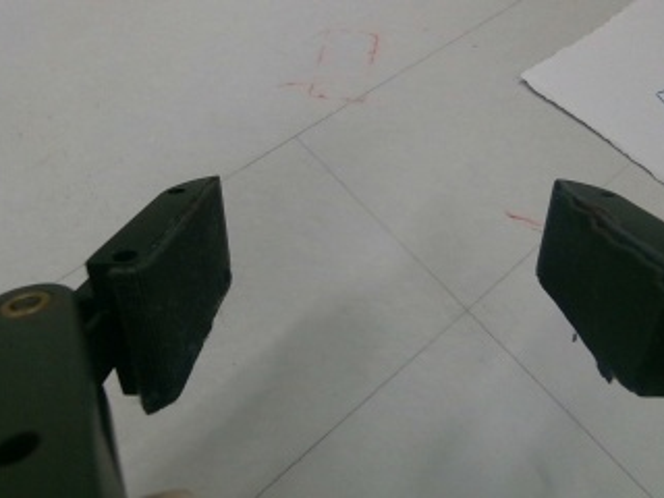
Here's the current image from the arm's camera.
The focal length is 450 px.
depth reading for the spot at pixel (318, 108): 18 centimetres
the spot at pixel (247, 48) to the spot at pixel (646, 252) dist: 18 centimetres
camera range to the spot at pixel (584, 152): 17 centimetres
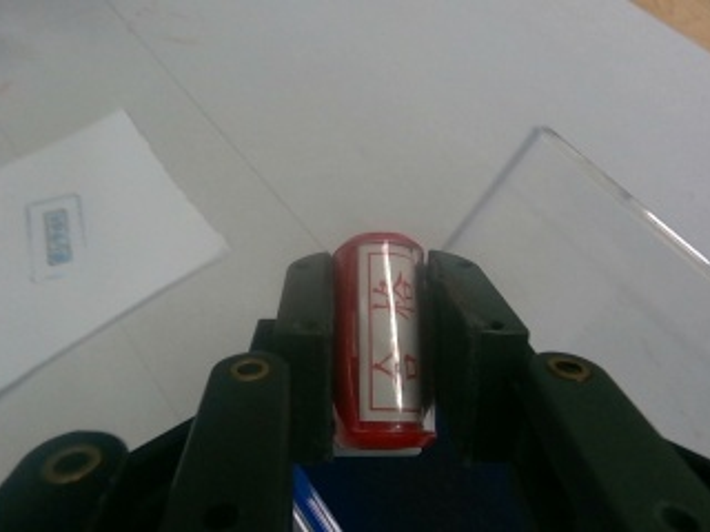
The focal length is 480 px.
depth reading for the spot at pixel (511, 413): 8 centimetres
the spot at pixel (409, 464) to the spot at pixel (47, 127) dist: 24 centimetres
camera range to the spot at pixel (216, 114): 26 centimetres
